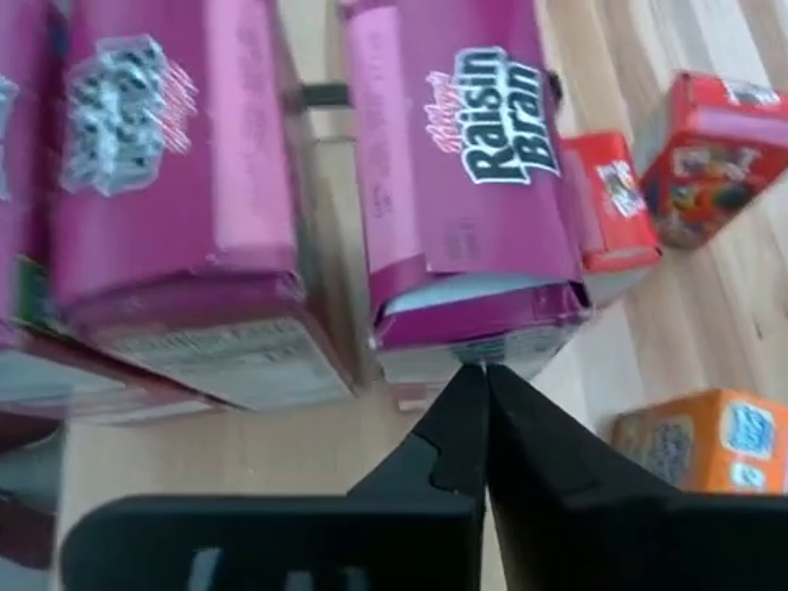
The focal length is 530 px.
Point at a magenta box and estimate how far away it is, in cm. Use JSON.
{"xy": [475, 265], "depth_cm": 8.1}
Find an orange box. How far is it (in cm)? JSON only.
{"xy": [714, 440], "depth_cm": 22.8}
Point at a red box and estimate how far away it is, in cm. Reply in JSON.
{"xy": [729, 133], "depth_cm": 27.6}
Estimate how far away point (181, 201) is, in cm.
8.5
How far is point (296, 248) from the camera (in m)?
0.090
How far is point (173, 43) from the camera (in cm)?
9.5
